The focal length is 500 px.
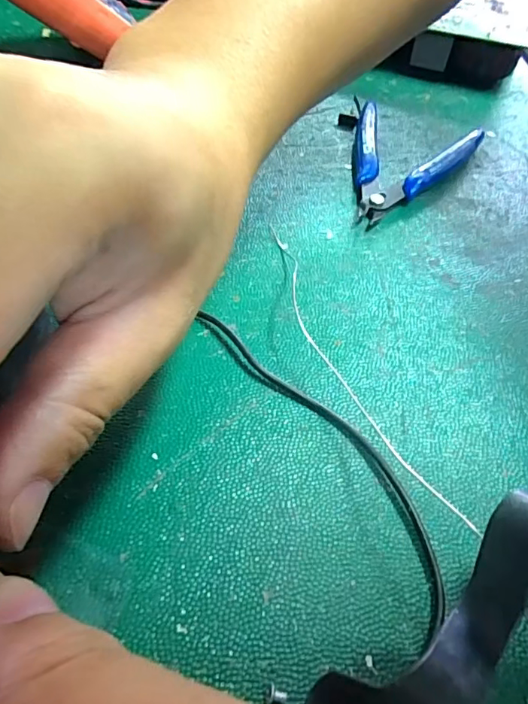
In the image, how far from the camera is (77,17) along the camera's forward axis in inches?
12.38

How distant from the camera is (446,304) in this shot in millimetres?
234

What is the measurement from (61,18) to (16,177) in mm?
318

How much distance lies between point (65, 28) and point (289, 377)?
11.02 inches

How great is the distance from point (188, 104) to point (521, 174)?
25.4cm

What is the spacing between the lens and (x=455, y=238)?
0.866 feet

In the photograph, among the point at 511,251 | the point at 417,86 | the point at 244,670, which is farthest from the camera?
the point at 417,86

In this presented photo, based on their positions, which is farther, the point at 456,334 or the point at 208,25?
the point at 456,334

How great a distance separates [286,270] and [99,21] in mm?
221

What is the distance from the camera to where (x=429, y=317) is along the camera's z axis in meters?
0.228

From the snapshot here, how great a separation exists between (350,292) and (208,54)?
4.84 inches

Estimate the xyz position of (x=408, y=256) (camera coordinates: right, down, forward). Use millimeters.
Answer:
(72, -48, 253)

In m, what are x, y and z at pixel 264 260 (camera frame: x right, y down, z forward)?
(0.000, -0.044, 0.243)

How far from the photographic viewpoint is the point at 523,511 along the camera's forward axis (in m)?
0.102

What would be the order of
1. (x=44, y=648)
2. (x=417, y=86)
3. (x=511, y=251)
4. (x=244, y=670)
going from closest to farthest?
(x=44, y=648), (x=244, y=670), (x=511, y=251), (x=417, y=86)

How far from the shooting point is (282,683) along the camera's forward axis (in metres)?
0.136

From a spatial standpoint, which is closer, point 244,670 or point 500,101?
point 244,670

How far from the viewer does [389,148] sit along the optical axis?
1.042ft

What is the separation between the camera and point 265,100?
14.6 centimetres

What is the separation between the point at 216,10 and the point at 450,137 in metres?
0.235

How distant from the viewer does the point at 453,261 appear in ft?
0.829

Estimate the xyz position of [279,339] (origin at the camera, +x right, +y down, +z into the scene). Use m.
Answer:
(0.007, -0.005, 0.214)

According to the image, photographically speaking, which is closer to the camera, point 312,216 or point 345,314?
point 345,314
